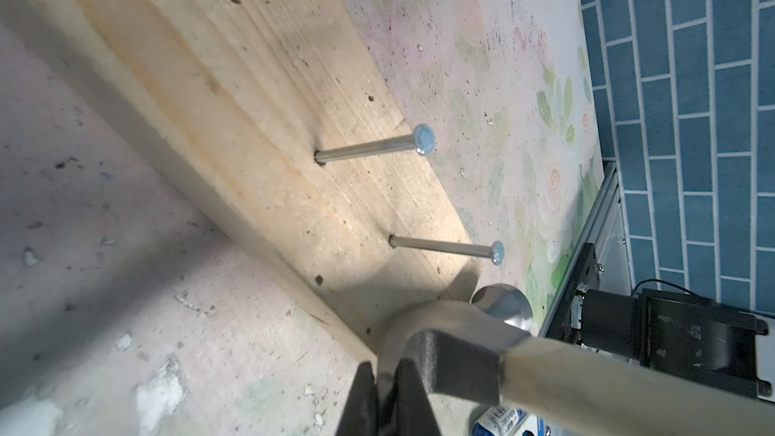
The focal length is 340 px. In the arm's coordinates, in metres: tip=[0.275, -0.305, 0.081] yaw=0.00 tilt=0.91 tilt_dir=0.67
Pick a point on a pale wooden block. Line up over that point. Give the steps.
Pale wooden block: at (204, 68)
Where the gripper would land: (266, 305)
Offset right in the picture ~ -0.038 m
Offset up in the picture ~ 0.077 m
Picture right, in the arm's axes = (cos(yaw), sin(yaw)) = (cos(0.00), sin(0.00)) = (1.000, 0.000)
Picture up, in the arm's axes = (-sin(yaw), cos(yaw)) = (0.000, 1.000)
Move = offset right * picture right + offset up * picture up = -0.038 * (1.000, 0.000) + 0.077 * (0.000, 1.000) = (-0.038, 0.077) m
Target = tip + move = (0.275, -0.305) + (-0.038, 0.077) = (0.237, -0.228) m
Length of the move = sqrt((-0.038)**2 + 0.077**2) = 0.086 m
Lined up to begin with (within 0.02 m)? 0.086 >= 0.02, so no
